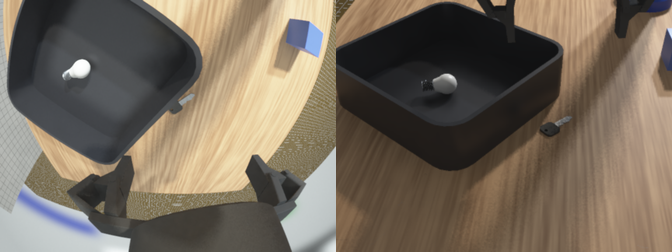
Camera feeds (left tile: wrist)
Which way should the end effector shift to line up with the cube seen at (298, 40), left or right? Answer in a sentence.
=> The side of the gripper that the cube seen at (298, 40) is on is the right.
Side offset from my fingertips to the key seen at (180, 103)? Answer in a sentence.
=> The arm's lateral step to align the jaws with the key seen at (180, 103) is 0.006 metres left.
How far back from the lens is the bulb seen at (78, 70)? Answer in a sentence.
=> The bulb seen at (78, 70) appears at a camera distance of 0.134 metres.
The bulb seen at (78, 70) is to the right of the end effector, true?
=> No
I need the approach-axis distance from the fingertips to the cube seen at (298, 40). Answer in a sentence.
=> Measured along the approach axis, the fingertips are short of the cube seen at (298, 40) by 0.067 metres.
